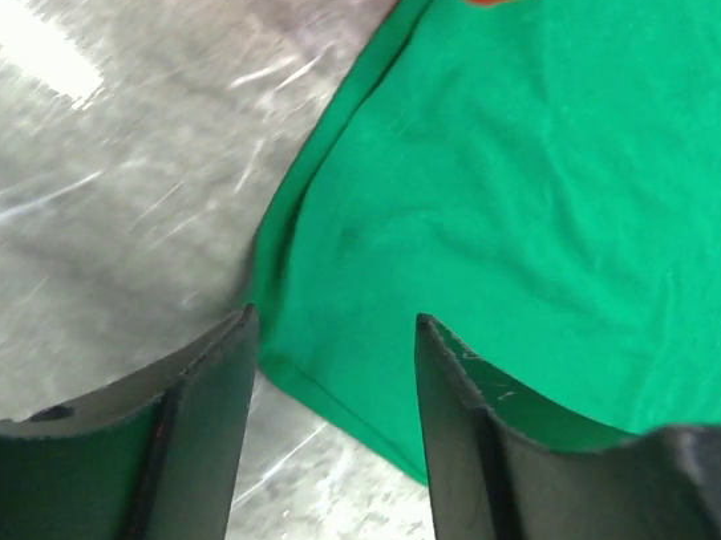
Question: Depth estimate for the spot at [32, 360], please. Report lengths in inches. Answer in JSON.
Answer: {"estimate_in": 5.8}

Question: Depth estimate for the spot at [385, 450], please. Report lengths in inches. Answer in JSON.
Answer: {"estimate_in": 9.4}

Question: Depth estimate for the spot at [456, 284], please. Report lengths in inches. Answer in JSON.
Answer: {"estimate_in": 9.5}

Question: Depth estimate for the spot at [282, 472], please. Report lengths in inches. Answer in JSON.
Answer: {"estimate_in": 8.2}

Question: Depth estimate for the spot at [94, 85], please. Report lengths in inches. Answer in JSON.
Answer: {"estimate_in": 5.6}

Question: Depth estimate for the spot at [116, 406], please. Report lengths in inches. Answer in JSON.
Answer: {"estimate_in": 3.1}

